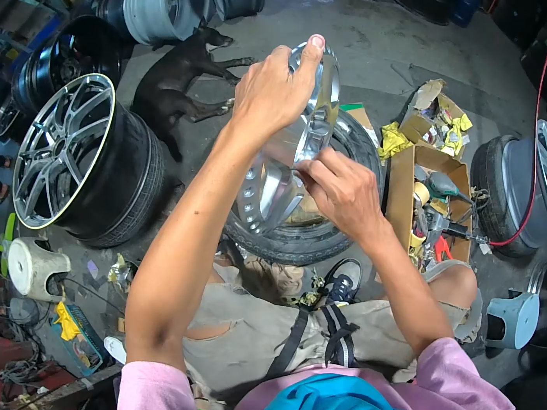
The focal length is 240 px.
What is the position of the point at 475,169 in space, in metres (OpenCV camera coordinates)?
(0.871, -0.152, 0.749)

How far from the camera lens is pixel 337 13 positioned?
1.038 meters

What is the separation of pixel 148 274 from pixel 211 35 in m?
1.221

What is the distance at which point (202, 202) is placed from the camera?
19.9 centimetres

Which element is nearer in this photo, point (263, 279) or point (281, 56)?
point (281, 56)

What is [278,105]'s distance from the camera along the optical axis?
21.1cm

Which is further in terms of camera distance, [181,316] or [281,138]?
[281,138]

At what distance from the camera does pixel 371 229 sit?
1.006 feet

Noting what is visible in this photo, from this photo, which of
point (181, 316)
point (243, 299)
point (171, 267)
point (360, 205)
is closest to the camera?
point (171, 267)

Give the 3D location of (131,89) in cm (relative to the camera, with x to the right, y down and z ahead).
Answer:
(-71.1, -58.4, 95.2)

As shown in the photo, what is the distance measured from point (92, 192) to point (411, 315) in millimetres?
758

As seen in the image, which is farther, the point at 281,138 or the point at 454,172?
the point at 454,172

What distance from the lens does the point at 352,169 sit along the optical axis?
0.286 metres

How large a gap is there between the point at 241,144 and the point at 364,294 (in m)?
0.709

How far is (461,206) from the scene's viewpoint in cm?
69.4

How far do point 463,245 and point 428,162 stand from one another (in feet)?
1.105

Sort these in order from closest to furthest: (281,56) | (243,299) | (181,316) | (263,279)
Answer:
1. (181,316)
2. (281,56)
3. (243,299)
4. (263,279)

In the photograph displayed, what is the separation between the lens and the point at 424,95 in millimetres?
750

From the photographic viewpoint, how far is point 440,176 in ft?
2.209

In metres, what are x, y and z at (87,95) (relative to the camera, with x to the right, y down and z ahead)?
(-0.625, -0.374, 0.565)

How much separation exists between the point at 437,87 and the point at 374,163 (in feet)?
1.820

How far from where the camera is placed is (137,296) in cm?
18.5

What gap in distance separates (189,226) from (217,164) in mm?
58
